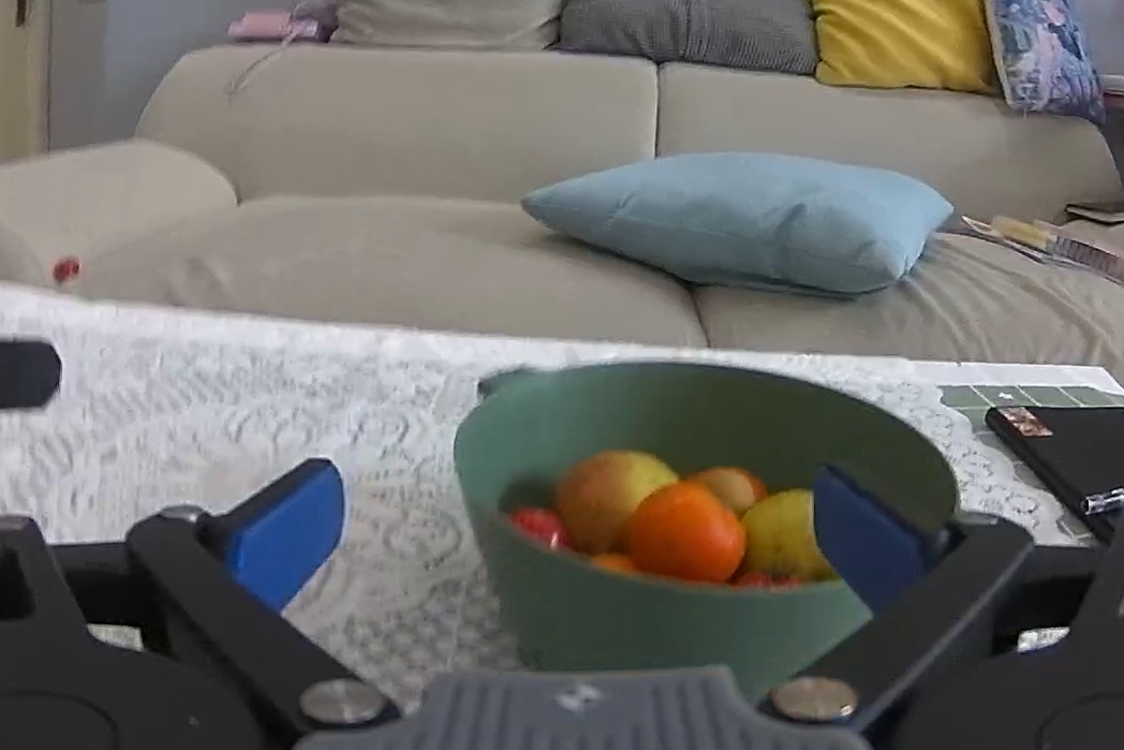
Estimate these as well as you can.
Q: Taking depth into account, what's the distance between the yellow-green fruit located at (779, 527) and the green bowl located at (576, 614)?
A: about 9.5 centimetres
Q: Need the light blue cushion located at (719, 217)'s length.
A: about 48.1 centimetres
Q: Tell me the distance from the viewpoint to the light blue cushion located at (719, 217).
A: about 86.8 centimetres
